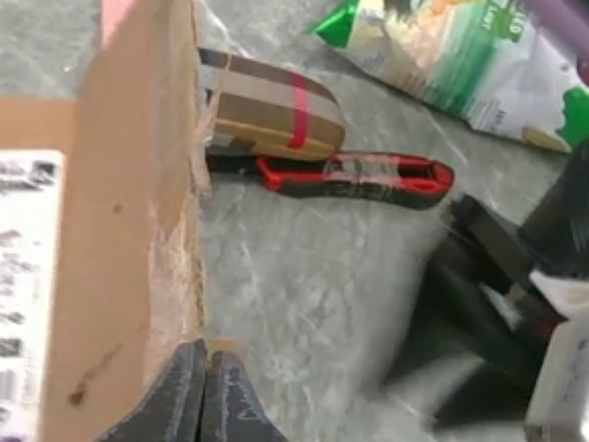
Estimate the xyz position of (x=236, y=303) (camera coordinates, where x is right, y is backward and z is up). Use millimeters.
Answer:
(-37, -495, -52)

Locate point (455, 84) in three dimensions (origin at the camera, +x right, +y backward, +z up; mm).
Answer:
(116, -594, 99)

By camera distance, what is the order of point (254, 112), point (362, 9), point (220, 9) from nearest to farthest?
point (254, 112), point (362, 9), point (220, 9)

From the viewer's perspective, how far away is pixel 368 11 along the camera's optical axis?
57.0cm

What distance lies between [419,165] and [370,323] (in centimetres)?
13.0

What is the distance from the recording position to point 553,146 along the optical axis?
1.986ft

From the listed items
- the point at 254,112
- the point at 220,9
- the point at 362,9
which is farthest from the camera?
the point at 220,9

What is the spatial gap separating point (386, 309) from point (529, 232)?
235 millimetres

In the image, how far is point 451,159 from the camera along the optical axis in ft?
2.016

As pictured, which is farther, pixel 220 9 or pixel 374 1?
pixel 220 9

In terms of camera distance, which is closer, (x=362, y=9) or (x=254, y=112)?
(x=254, y=112)

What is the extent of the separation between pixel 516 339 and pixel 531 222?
1.93 inches

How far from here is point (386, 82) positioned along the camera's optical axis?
629mm

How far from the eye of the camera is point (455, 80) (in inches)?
23.31

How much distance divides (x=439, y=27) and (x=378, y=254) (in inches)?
6.57

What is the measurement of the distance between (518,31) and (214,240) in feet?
0.846

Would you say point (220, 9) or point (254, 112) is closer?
point (254, 112)

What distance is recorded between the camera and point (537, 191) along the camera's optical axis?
617 millimetres

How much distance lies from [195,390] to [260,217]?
420 mm

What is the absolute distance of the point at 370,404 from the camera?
477 millimetres

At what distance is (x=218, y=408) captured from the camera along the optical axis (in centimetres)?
10.8

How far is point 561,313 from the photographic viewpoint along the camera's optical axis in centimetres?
24.5

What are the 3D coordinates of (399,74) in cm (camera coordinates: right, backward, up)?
(7.7, -60.4, 10.8)
